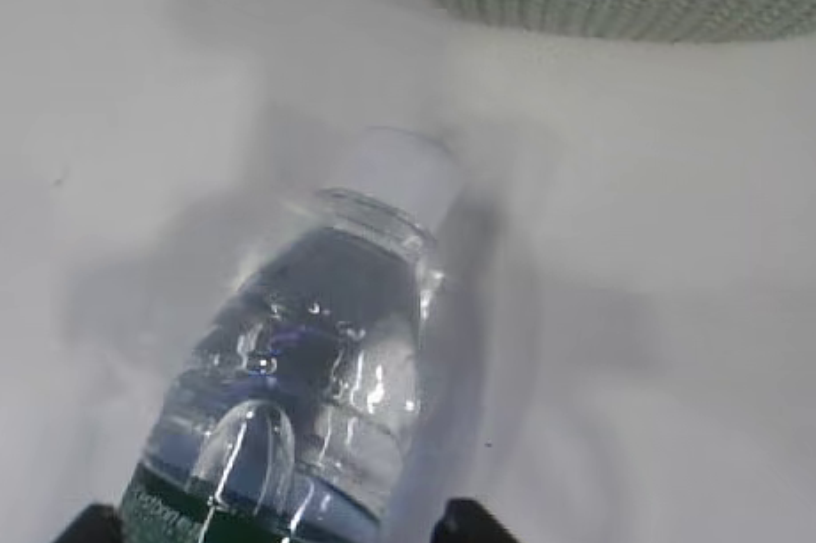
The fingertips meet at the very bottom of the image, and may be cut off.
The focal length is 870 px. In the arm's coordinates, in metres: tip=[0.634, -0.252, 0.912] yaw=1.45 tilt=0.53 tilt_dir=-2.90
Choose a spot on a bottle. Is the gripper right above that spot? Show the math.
Bottle: at (251, 510)
Where the gripper would land: (330, 480)
Offset right in the image ~ -0.016 m
Offset up in the image ~ -0.006 m
Image right, in the arm's axes = (cos(yaw), sin(yaw)) = (cos(1.45), sin(1.45)) = (0.121, 0.993)
Image up, in the arm's axes = (-sin(yaw), cos(yaw)) = (-0.993, 0.121)
Move = offset right * image right + offset up * image up = -0.016 * (0.121, 0.993) + (-0.006) * (-0.993, 0.121) = (0.004, -0.017) m
New position = tip + move = (0.634, -0.252) + (0.004, -0.017) = (0.638, -0.269) m
Length of the move = sqrt(0.004**2 + (-0.017)**2) = 0.017 m
Lined up (within 0.02 m)? 0.017 < 0.02, so yes
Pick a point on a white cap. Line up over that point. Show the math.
White cap: at (401, 169)
Where the gripper would land: (330, 480)
Offset right in the image ~ 0.016 m
Offset up in the image ~ 0.073 m
Image right, in the arm's axes = (cos(yaw), sin(yaw)) = (cos(1.45), sin(1.45)) = (0.121, 0.993)
Image up, in the arm's axes = (-sin(yaw), cos(yaw)) = (-0.993, 0.121)
Move = offset right * image right + offset up * image up = 0.016 * (0.121, 0.993) + 0.073 * (-0.993, 0.121) = (-0.071, 0.025) m
New position = tip + move = (0.634, -0.252) + (-0.071, 0.025) = (0.563, -0.227) m
Length of the move = sqrt((-0.071)**2 + 0.025**2) = 0.075 m
Lined up to begin with (within 0.02 m)? 0.075 >= 0.02, so no
